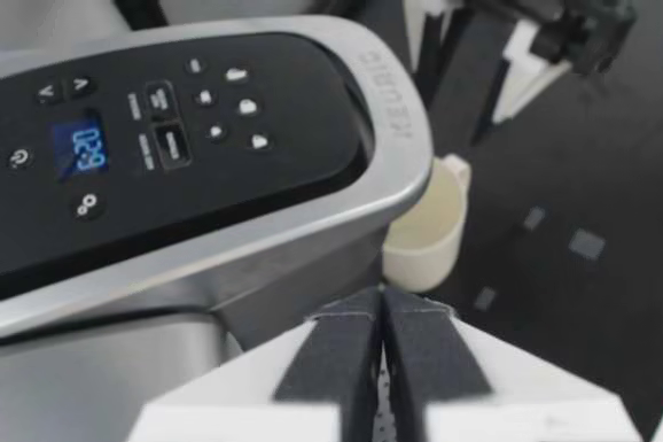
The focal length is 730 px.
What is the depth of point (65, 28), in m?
0.308
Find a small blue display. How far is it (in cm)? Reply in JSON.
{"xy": [80, 148], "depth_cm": 25.2}
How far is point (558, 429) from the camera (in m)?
0.064
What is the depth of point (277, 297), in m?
0.289
